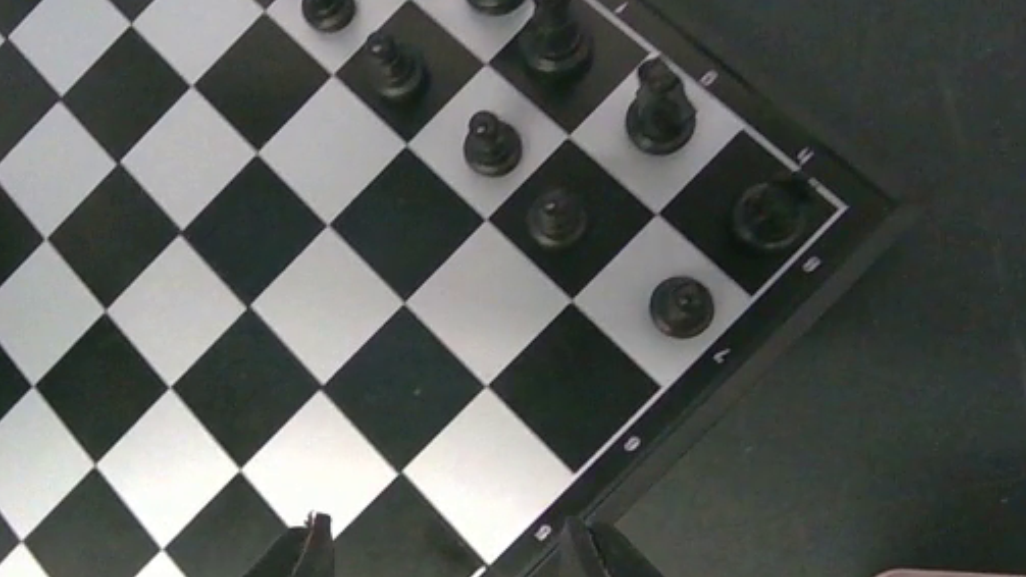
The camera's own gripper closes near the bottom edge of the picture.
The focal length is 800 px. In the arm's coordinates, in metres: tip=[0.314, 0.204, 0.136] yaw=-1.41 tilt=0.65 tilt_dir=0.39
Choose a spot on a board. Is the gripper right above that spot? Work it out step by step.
Board: pixel (139, 296)
Where the gripper would land: (519, 496)
Gap right in the image ≈ -0.109 m
Gap up in the image ≈ 0.055 m
Image right, in the arm's axes = (cos(yaw), sin(yaw)) = (cos(-1.41), sin(-1.41)) = (0.160, -0.987)
Image up, in the arm's axes = (-sin(yaw), cos(yaw)) = (0.987, 0.160)
Move = gap right * image right + gap up * image up = -0.109 * (0.160, -0.987) + 0.055 * (0.987, 0.160) = (0.037, 0.116) m
Target = tip + move = (0.314, 0.204) + (0.037, 0.116) = (0.351, 0.320) m
Length of the move = sqrt(0.037^2 + 0.116^2) = 0.122 m
Lined up (within 0.02 m)? 0.122 >= 0.02, so no
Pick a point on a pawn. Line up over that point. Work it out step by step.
Pawn: pixel (325, 1)
Where the gripper would land: (519, 496)
Gap right in the image ≈ -0.051 m
Gap up in the image ≈ 0.137 m
Image right, in the arm's axes = (cos(yaw), sin(yaw)) = (cos(-1.41), sin(-1.41)) = (0.160, -0.987)
Image up, in the arm's axes = (-sin(yaw), cos(yaw)) = (0.987, 0.160)
Move = gap right * image right + gap up * image up = -0.051 * (0.160, -0.987) + 0.137 * (0.987, 0.160) = (0.127, 0.072) m
Target = tip + move = (0.314, 0.204) + (0.127, 0.072) = (0.441, 0.276) m
Length of the move = sqrt(0.127^2 + 0.072^2) = 0.146 m
Lined up already (within 0.02 m)? 0.146 >= 0.02, so no
